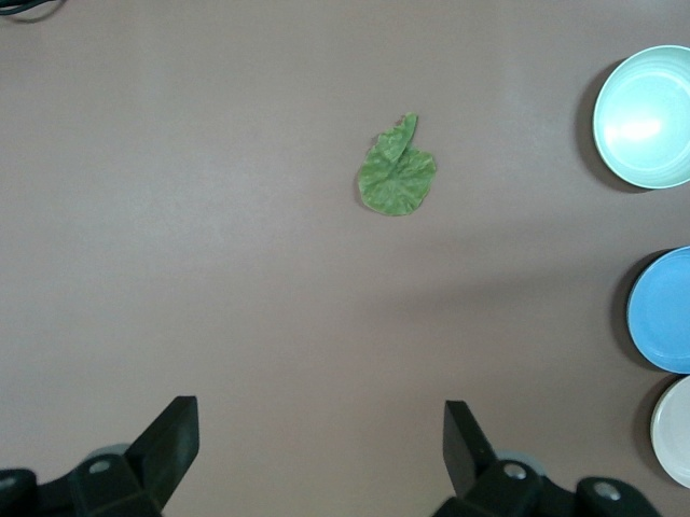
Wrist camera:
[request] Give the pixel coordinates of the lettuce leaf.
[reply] 398,171
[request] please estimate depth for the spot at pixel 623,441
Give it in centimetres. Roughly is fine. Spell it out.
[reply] sixty-seven centimetres
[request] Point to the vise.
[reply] vise not visible
